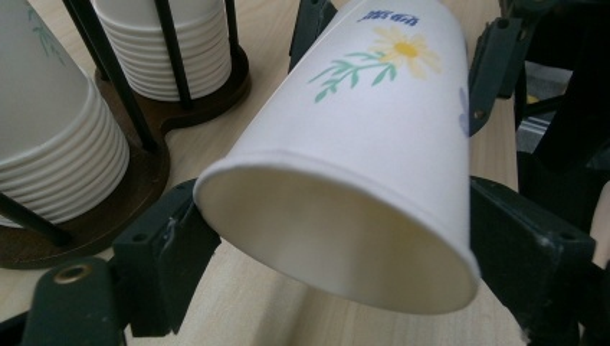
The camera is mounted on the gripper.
Range to the point at (x=274, y=110)? Tell me briefly. Roughly 64 millimetres from the viewpoint.
How far is the point at (x=92, y=20) away from the point at (x=453, y=98)? Tell me briefly. It's about 137 millimetres.
The point at (x=92, y=20) or the point at (x=107, y=144): which one is nearer the camera? Tell me briefly. The point at (x=92, y=20) is nearer.
